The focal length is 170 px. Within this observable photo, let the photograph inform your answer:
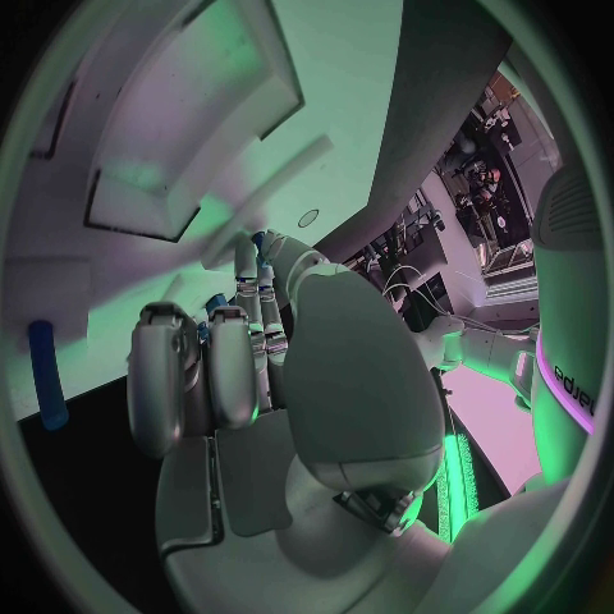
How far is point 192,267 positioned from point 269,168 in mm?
80

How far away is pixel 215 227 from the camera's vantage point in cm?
9.6

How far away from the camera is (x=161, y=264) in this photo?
8.7 centimetres

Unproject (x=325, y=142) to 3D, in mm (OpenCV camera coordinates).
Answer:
(14, -77, 84)

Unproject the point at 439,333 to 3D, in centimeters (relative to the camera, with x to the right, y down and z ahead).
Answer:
(35.4, 5.6, 35.8)

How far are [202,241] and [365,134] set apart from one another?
4.98 inches

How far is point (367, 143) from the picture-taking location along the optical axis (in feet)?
0.344

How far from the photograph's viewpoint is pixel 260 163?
0.250ft

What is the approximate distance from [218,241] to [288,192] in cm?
5.4

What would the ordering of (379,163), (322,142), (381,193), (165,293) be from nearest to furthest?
(322,142), (165,293), (379,163), (381,193)

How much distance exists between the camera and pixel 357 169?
0.428 feet

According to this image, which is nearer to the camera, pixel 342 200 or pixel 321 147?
pixel 321 147

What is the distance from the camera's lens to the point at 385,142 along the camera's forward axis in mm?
118

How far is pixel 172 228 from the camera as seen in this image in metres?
0.053

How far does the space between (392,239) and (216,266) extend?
77.6 centimetres

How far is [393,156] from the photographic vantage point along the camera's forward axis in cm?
14.6

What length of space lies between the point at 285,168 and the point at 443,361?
51.0cm

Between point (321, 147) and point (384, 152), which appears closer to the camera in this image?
point (321, 147)

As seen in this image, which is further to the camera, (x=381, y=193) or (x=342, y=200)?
(x=381, y=193)

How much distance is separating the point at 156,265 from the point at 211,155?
0.244 feet

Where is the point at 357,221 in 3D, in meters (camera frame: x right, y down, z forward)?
(0.100, -0.121, 0.285)

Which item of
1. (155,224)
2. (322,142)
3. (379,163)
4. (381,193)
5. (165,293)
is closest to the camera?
(155,224)

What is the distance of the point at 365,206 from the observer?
233mm
